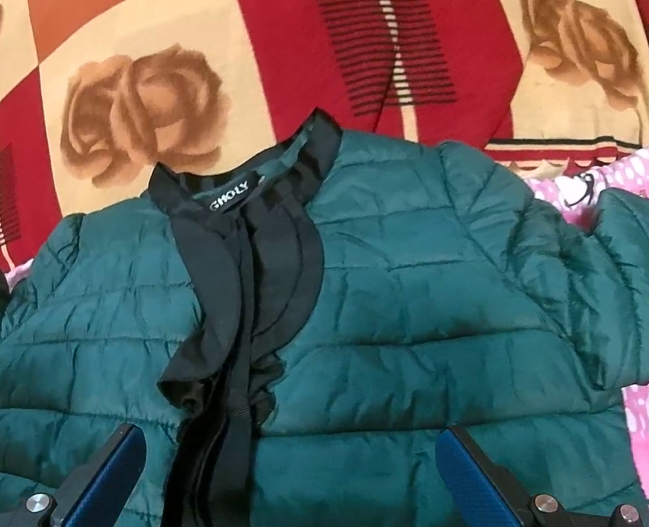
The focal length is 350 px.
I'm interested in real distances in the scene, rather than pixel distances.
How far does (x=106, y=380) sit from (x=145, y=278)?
0.273 ft

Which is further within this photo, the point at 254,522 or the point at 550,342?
the point at 550,342

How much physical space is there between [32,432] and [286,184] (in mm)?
248

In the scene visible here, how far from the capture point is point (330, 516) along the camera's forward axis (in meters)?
0.11

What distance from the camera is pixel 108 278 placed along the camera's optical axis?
9.02 inches

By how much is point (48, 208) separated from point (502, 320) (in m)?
0.46

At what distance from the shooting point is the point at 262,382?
0.499ft

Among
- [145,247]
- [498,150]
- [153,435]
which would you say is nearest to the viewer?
[153,435]

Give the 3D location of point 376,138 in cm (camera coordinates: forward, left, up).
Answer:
(27.5, -4.5, 10.5)

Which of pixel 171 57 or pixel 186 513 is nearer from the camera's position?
pixel 186 513

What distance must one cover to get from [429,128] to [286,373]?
25.1 cm

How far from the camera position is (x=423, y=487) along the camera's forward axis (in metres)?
0.12

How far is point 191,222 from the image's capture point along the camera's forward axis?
25.4cm

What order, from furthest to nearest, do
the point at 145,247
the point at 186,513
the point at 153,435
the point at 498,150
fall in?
the point at 498,150, the point at 145,247, the point at 153,435, the point at 186,513

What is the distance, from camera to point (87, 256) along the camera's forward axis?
0.850 feet

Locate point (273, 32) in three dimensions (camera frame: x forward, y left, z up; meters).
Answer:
(0.271, 0.038, 0.219)

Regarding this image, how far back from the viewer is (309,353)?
0.17m

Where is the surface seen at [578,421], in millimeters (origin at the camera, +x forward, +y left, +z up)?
(126, -130, -69)

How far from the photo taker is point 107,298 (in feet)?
0.69

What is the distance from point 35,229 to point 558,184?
581mm

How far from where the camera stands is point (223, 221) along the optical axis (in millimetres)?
250

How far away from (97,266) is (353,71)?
0.908 feet
